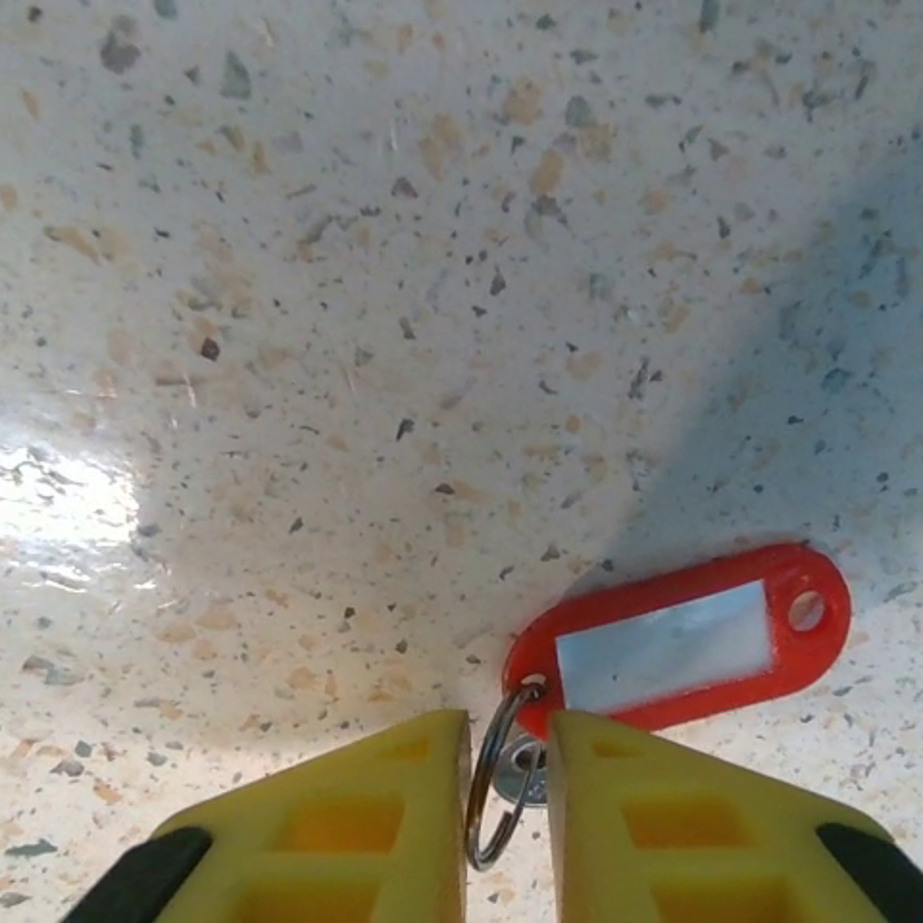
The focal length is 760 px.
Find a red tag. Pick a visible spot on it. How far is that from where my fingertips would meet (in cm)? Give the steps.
Where the fingertips would meet: pixel (510, 748), depth ≈ 9.3 cm
Red tag: pixel (741, 629), depth ≈ 10.5 cm
Forward = object depth - fingertip depth = 10.5 - 9.3 = 1.2 cm
Right of the fingertips ≈ 3.3 cm
Down from the fingertips ≈ -1.2 cm
Total distance = sqrt(forward^2 + right^2 + down^2) = sqrt(1.2^2 + 3.3^2 + (-1.2)^2) = 3.7 cm
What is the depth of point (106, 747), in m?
0.093
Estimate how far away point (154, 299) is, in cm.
7.5
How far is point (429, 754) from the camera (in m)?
0.078
